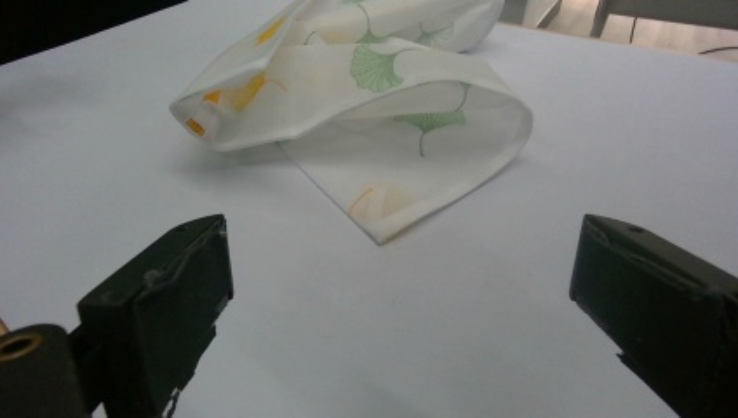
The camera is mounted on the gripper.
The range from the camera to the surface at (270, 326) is 185 mm.
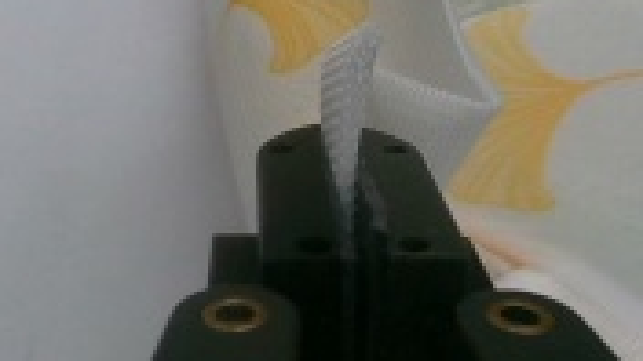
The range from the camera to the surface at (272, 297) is 81 mm.
